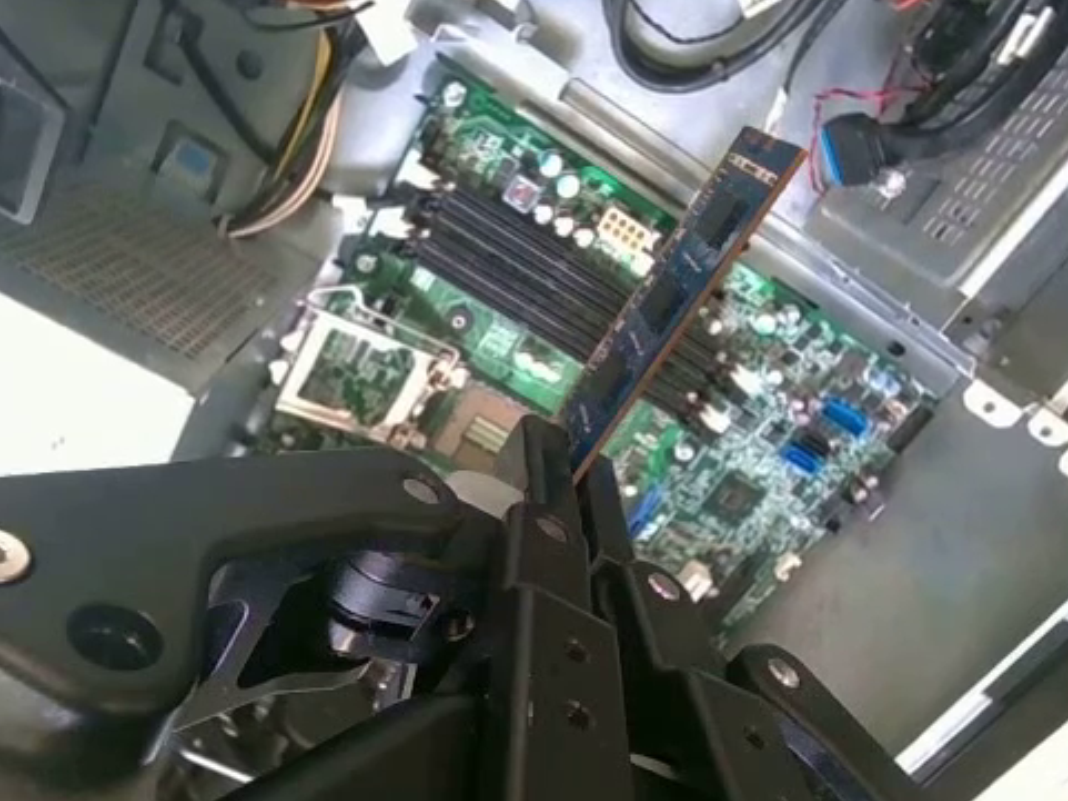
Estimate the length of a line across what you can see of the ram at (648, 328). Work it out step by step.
Real size ≈ 6.1 cm
Edges: (570, 446), (776, 138)
Size in pixels = √((776 - 570)² + (446 - 138)²) = 371 px
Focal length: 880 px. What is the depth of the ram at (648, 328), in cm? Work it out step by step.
Distance from the camera = focal length × real size / size in pixels = 880 × 6.1 / 371 = 14.5 cm
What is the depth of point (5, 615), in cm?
6.5
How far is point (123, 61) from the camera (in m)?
0.328
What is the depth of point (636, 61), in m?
0.324
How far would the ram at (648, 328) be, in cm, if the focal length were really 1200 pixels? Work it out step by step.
Distance from the camera = focal length × real size / size in pixels = 1200 × 6.1 / 371 = 19.7 cm
